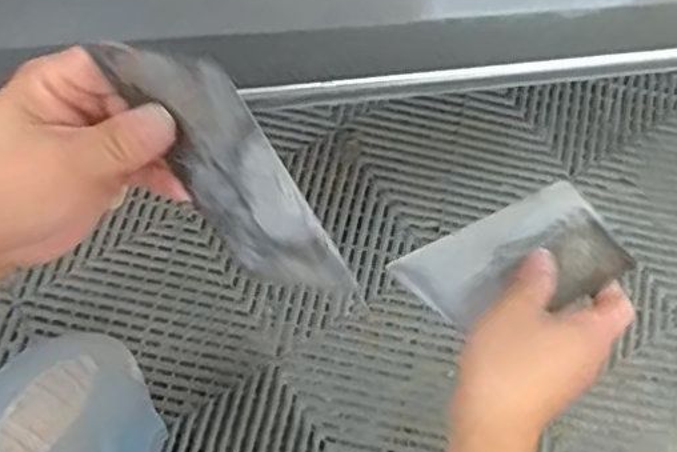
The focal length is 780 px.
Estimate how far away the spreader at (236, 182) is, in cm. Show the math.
Edge pixels: (84, 46), (354, 288)
Actual span ≈ 15.2 cm
Span in the image = √((354 − 84)² + (288 − 46)²) = 363 px
Depth = focal length × actual span / span in the image = 780 × 15.2 / 363 = 32.7 cm
